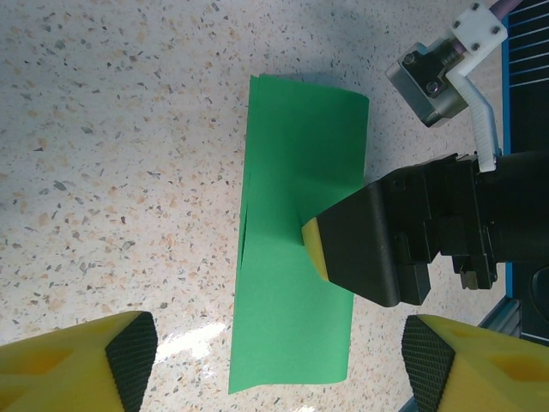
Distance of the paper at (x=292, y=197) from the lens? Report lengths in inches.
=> around 8.6 in
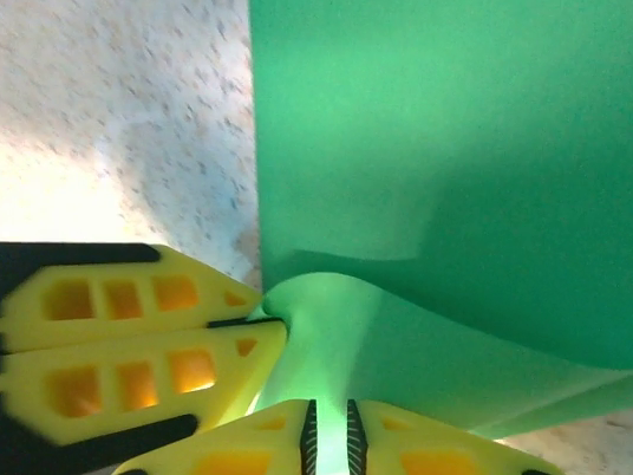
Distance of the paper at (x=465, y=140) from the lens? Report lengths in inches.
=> around 3.3 in
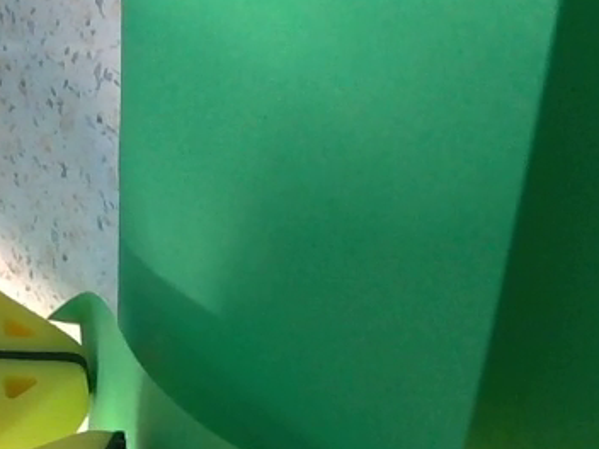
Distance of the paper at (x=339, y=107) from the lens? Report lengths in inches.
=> around 3.1 in
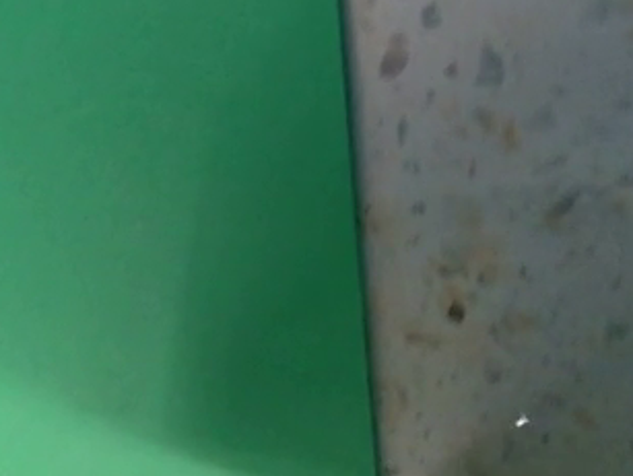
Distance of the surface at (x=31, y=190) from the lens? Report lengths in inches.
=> around 4.4 in
